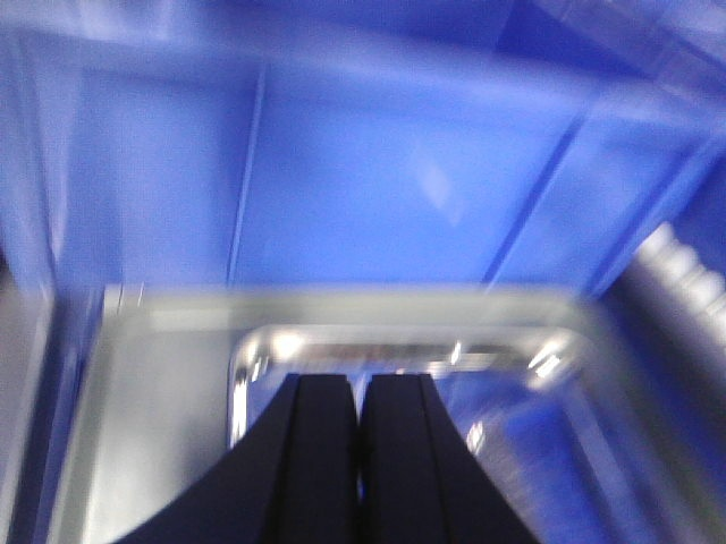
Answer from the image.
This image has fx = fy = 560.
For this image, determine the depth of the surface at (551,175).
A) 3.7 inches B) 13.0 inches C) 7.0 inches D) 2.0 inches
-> B
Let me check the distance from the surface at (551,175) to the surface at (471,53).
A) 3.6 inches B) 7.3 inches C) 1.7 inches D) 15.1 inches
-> D
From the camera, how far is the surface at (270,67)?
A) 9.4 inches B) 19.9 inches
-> A
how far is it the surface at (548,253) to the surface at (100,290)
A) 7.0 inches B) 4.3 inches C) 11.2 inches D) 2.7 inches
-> C
